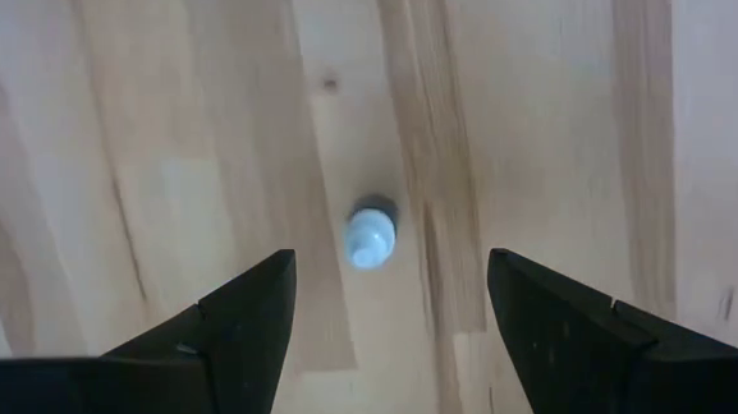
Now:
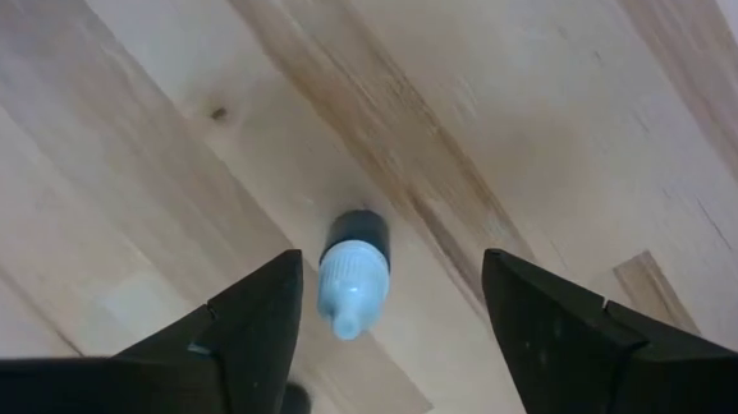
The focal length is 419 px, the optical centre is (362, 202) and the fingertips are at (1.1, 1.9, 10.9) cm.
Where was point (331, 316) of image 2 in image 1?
[354, 249]
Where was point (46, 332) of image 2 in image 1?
[105, 175]
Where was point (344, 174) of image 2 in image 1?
[389, 167]
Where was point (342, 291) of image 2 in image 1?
[367, 236]
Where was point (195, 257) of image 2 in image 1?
[251, 172]
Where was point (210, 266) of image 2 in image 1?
[259, 186]
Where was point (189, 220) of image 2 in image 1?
[264, 144]
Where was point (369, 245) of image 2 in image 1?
[389, 220]
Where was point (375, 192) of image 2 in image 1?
[403, 190]
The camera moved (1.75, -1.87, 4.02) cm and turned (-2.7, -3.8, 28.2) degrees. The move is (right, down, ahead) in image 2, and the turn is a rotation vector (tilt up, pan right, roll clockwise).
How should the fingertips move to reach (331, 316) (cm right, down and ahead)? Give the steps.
Match in image 1: (354, 249)
Lens distortion: small
Without the rotation = (354, 249) rotated by (2.7, 3.8, -28.2) degrees = (399, 221)
Shift in y = 221 - 316 = -95 px
Pixels from centre = 221 - 202 = 19 px
Depth = (focal length × move down - pixels from centre × move ahead) / shift = (419 × (-1.87) - 19 × 4.02) / (-95) = (-783.53 - 76.38) / (-95) = -859.91 / (-95) = 9.1 cm
Right of the camera = (x - centre x) × depth / focal length = (331 - 362) × 9.1 / 419 = -0.7 cm
Down from the camera = (y - centre y) × depth / focal length = (316 - 202) × 9.1 / 419 = 2.5 cm
From the fingertips = (right, down, depth) - fingertips = (-0.7, 2.5, 9.1) - (1.1, 1.9, 10.9) = (-1.8, 0.6, -1.8) cm
Would closing now pinch that exact spot? yes
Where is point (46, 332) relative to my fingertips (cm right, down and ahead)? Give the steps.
Match in image 1: (105, 175)
Lens distortion: small
Without the rotation = (105, 175) rotated by (2.7, 3.8, -28.2) degrees = (154, 271)
Shift in x = 154 - 46 = 108 px
Pixels from centre = 154 - 362 = -208 px
Depth = (focal length × move right - pixels from centre × move ahead) / shift = (419 × 1.75 - (-208) × 4.02) / 108 = (733.25 - (-836.16)) / 108 = 1569.41 / 108 = 14.5 cm
Right of the camera ≈ -11.1 cm
Down from the camera ≈ 4.6 cm
From the fingertips = (right, down, depth) - fingertips = (-11.1, 4.6, 14.5) - (1.1, 1.9, 10.9) = (-12.2, 2.7, 3.6) cm
Would closing now pinch that exact spot? no
